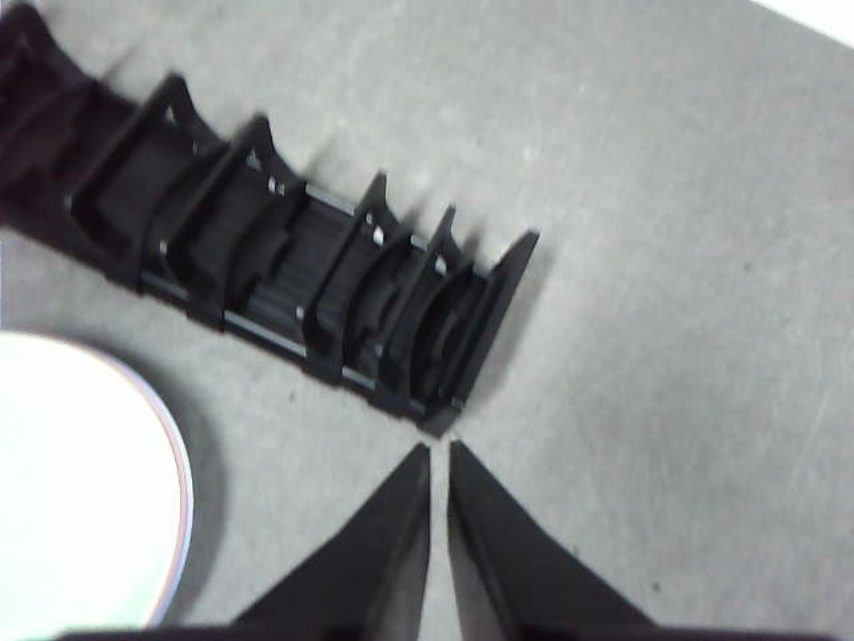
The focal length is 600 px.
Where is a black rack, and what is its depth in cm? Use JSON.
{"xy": [194, 219], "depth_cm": 32.8}
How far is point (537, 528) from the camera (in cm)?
8.7
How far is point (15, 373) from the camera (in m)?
0.34
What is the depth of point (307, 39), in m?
0.48
